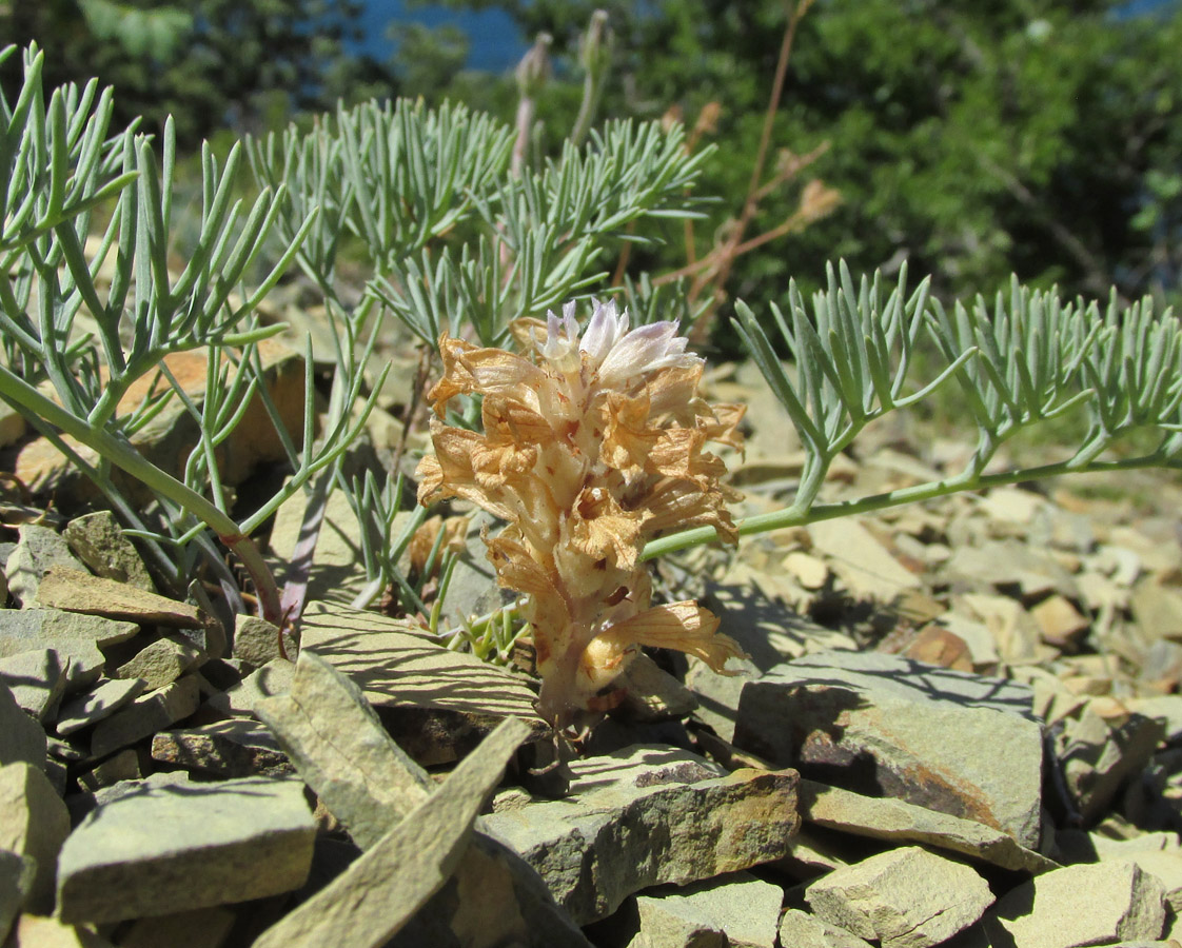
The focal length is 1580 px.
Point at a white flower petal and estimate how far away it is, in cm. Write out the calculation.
Pixel: (646, 352)
Endpoints: (599, 370), (685, 338)
Size in pixels = sqrt((685 - 599)^2 + (370 - 338)^2) = 92 px
Physical size: about 1.8 cm
Depth = focal length * physical size / size in pixels = 1580 * 1.8 / 92 = 30.9 cm
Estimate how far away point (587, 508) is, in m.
0.321
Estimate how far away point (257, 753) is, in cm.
30.3
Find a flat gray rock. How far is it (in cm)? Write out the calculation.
Pixel: (641, 814)
Endpoints: (490, 831), (794, 803)
Size in pixels = sqrt((794 - 490)^2 + (831 - 803)^2) = 305 px
Physical size: about 6.1 cm
Depth = focal length * physical size / size in pixels = 1580 * 6.1 / 305 = 31.6 cm
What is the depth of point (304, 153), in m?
0.416
